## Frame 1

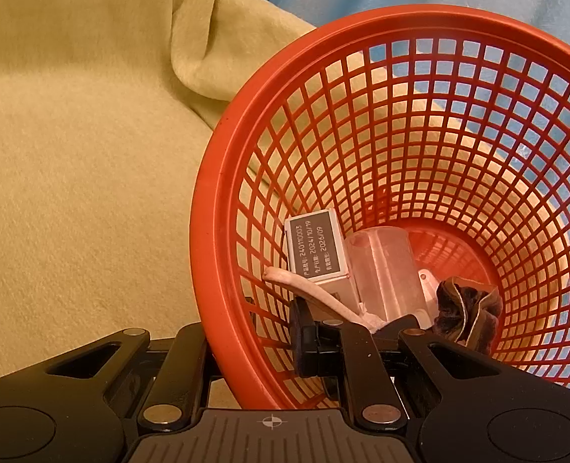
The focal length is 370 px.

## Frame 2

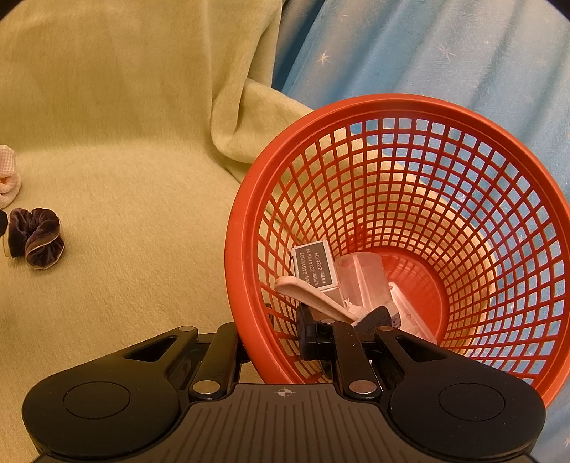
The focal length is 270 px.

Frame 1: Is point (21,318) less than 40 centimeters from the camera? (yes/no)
Yes.
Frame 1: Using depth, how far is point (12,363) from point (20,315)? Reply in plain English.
A straight line from point (12,363) to point (20,315) would be 3.3 centimeters long.
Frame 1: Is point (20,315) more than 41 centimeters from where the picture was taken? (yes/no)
No.
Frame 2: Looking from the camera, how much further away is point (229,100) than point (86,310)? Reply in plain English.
Depth-wise, point (229,100) exceeds point (86,310) by 19.5 centimeters.
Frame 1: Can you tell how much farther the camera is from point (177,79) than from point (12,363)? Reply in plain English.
The distance from the camera to point (177,79) minus the distance to point (12,363) comes out to 25.8 centimeters.
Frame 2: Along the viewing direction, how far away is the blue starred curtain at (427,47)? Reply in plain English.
The range from the camera to the blue starred curtain at (427,47) is 32.9 centimeters.
